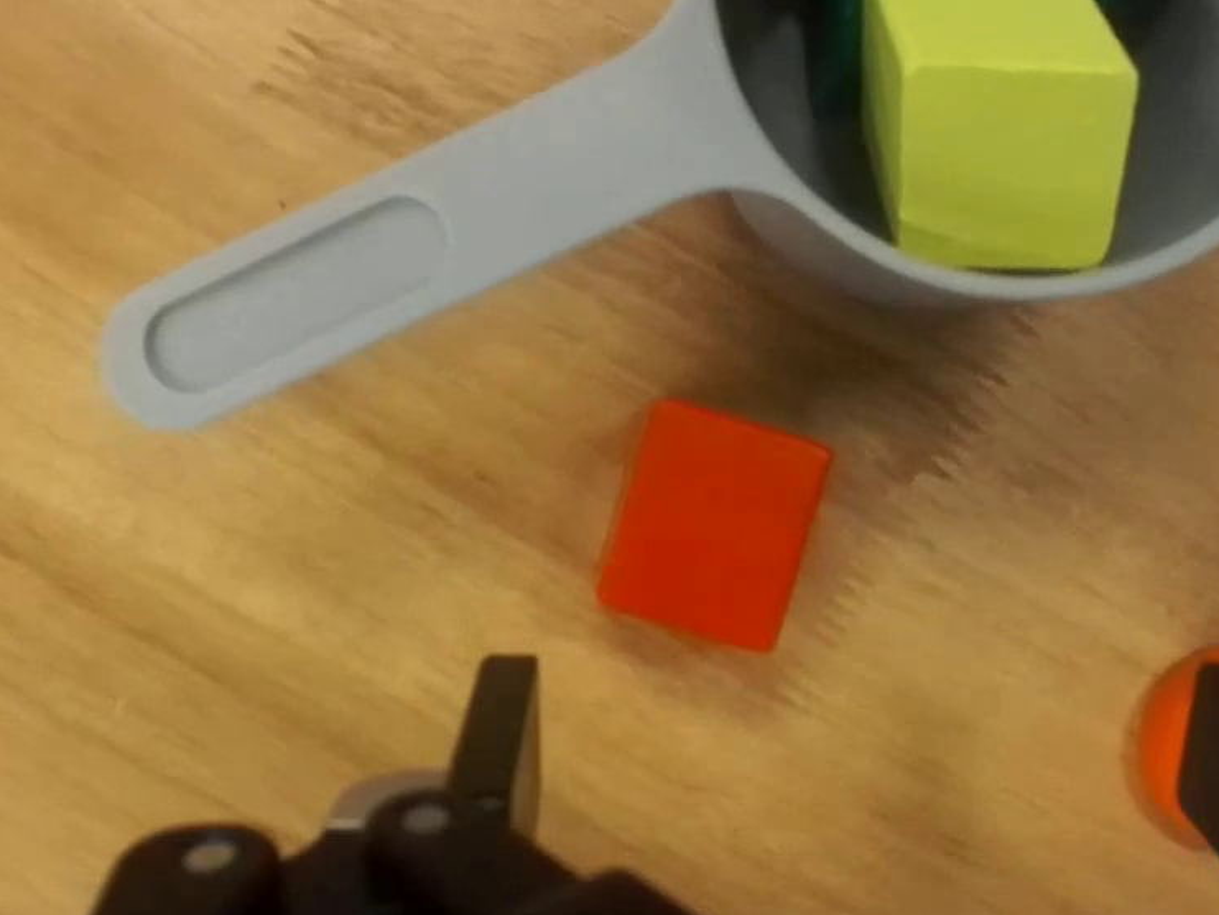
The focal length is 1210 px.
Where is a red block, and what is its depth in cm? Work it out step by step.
Location: (727, 476)
Edge pixels: (682, 629), (744, 422)
Size in the image = √((744 - 682)² + (629 - 422)²) = 216 px
True size ≈ 3.2 cm
Depth = focal length × true size / size in the image = 1210 × 3.2 / 216 = 17.9 cm
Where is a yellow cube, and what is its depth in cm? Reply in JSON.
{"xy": [997, 69], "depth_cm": 14.2}
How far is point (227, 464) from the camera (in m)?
0.207
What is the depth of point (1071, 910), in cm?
21.9
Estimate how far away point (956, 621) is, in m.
0.214
